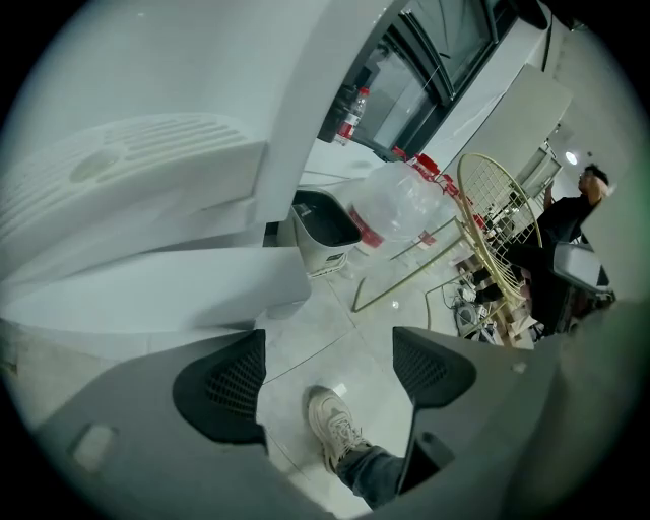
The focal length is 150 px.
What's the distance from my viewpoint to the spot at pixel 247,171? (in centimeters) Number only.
6.2
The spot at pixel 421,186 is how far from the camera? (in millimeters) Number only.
373
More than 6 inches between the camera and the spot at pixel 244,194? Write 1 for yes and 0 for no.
0
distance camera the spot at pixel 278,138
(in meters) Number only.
0.062
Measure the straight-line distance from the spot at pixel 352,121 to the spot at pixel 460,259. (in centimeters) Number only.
101.7
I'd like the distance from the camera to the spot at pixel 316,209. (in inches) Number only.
22.2
